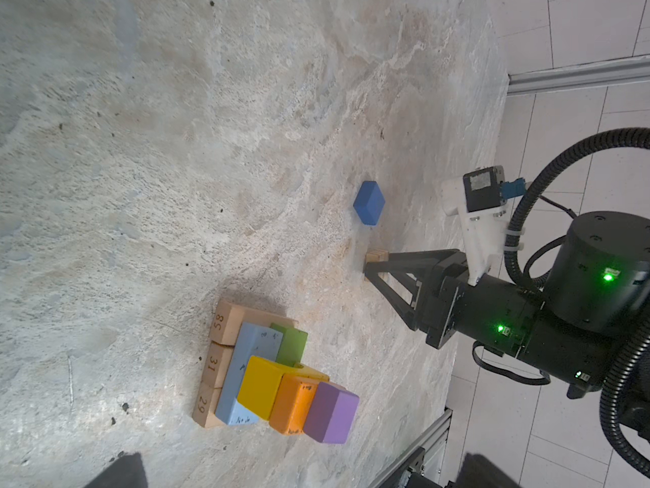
If this shot were printed on clear film and looked at from the front, would the plain tan block at column 206, row 402 appear on the left or right of the purple cube at column 331, row 414?
[A] left [B] right
A
Cropping steadily from the left border, which object starts losing pixels first: the plain tan block at column 206, row 402 or the purple cube at column 331, row 414?
[A] the plain tan block [B] the purple cube
A
Scanning upward from the bottom edge of the image, which of the plain tan block at column 206, row 402 or the dark-blue cube at column 368, row 203 do you hit last?
[A] the dark-blue cube [B] the plain tan block
A
If the arm jogs its gripper a bit to the right in the camera image, does that move it toward or away from the dark-blue cube at column 368, row 203?
[A] away from [B] toward
B
Would a stick that only spans the distance from the camera to the plain tan block at column 206, row 402 be long enough to touch the dark-blue cube at column 368, row 203 from the camera?
[A] yes [B] no
B
To crop the dark-blue cube at column 368, row 203 out of the photo while keeping the purple cube at column 331, row 414, which edge should you trim from: bottom or top?
[A] top [B] bottom
A
